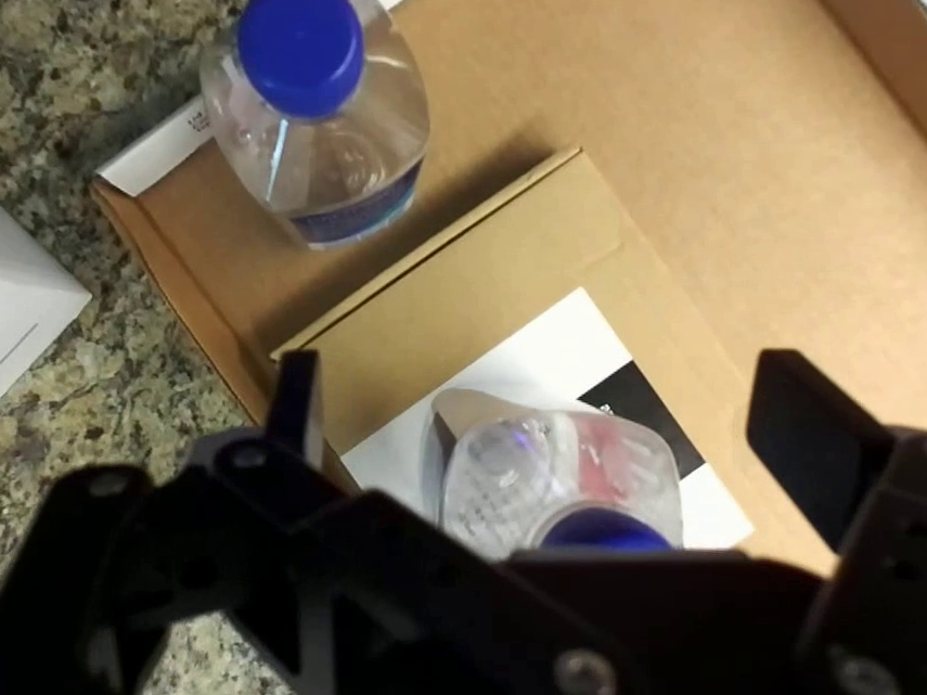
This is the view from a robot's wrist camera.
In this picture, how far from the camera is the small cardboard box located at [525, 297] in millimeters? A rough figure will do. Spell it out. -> three hundred forty millimetres
